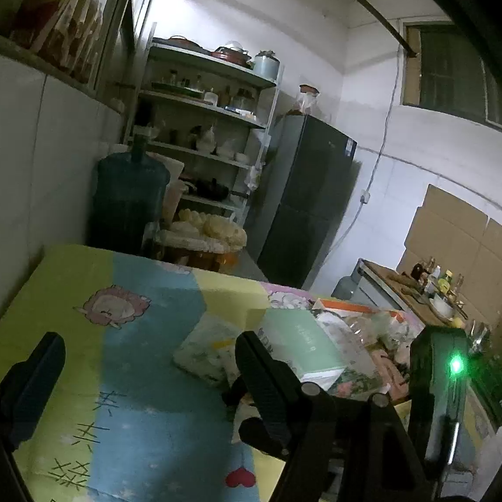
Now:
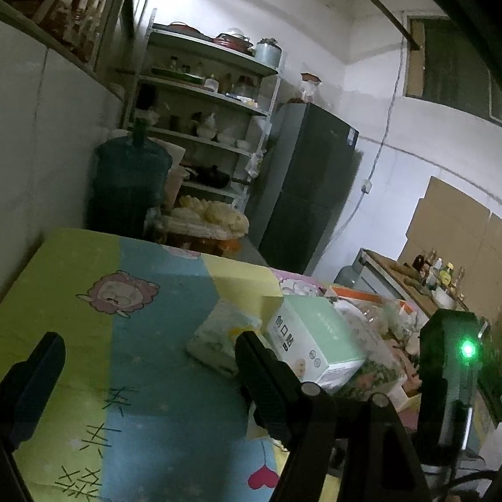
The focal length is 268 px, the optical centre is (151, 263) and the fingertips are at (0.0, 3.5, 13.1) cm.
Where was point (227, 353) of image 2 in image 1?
[211, 362]
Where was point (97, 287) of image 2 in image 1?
[92, 301]
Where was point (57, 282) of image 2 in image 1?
[55, 295]
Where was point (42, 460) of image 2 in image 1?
[36, 453]
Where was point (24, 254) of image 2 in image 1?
[25, 269]
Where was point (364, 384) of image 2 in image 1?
[343, 392]
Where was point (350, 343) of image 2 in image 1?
[329, 353]
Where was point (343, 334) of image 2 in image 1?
[322, 344]
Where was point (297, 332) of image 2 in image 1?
[277, 343]
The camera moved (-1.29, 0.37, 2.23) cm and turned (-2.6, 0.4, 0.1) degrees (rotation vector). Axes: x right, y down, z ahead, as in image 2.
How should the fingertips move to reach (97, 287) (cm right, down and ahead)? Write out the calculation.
In image 1: (92, 301)
Lens distortion: small
Corrected for the turn = (92, 301) rotated by (2.6, -0.4, -0.1) degrees = (90, 289)
Disparity in x = 90 - 97 = -7 px, too small to triangulate
Estimated depth ≈ 29.6 cm
Right of the camera ≈ -6.1 cm
Down from the camera ≈ 2.8 cm
From the fingertips = (right, down, depth) - fingertips = (-6.1, 2.8, 29.6) - (0.0, 3.5, 13.1) = (-6.1, -0.7, 16.5) cm
If I closed now, would that point be between the fingertips? no
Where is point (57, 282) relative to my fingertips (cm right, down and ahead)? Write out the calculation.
In image 1: (55, 295)
Lens distortion: small
Corrected for the turn = (55, 295) rotated by (2.6, -0.4, -0.1) degrees = (53, 283)
Disparity in x = 53 - 57 = -4 px, too small to triangulate
Estimated depth ≈ 28.8 cm
Right of the camera ≈ -10.6 cm
Down from the camera ≈ 2.1 cm
From the fingertips = (right, down, depth) - fingertips = (-10.6, 2.1, 28.8) - (0.0, 3.5, 13.1) = (-10.6, -1.4, 15.7) cm
If I closed now, would that point be between the fingertips? no
